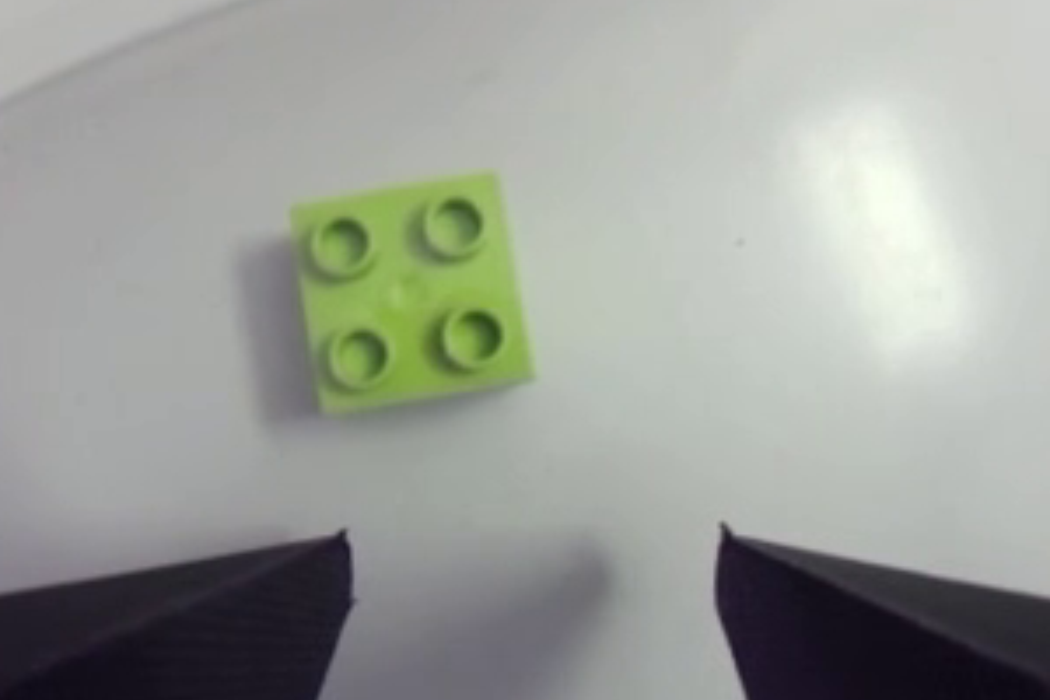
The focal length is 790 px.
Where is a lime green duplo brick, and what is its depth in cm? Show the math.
Position in the image: (411, 302)
Endpoints: (392, 191), (429, 398)
Size in the image = √((429 - 392)² + (398 - 191)²) = 210 px
Physical size ≈ 3.0 cm
Distance from the camera = focal length · physical size / size in the image = 790 · 3.0 / 210 = 11.3 cm
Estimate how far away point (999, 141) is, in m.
0.14
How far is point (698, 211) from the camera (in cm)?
13.5
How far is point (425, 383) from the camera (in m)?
0.11
